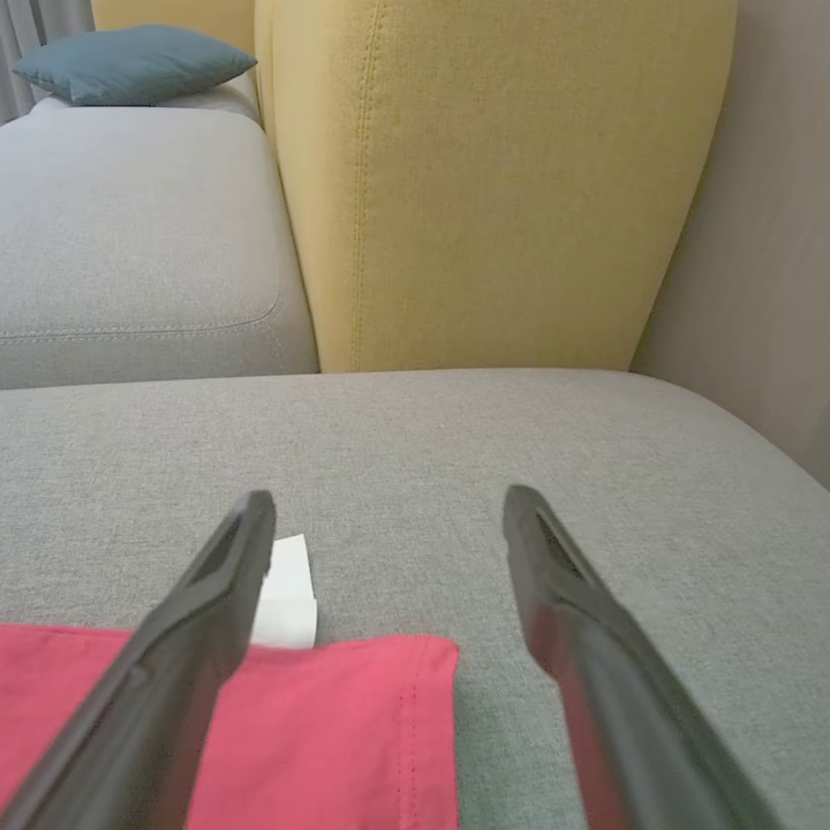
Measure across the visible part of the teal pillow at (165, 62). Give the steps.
True size ≈ 53.8 cm
Opposite edges: (27, 81), (245, 52)
Size in the image = √((245 - 27)² + (81 - 52)²) = 220 px
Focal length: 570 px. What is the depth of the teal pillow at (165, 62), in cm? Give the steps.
Distance from the camera = focal length × true size / size in the image = 570 × 53.8 / 220 = 139.4 cm
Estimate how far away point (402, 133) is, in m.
0.390
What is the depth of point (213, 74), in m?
1.385
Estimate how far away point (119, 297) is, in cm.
51.0
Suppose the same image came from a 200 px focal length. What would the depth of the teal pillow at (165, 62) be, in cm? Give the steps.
Distance from the camera = focal length × true size / size in the image = 200 × 53.8 / 220 = 48.9 cm
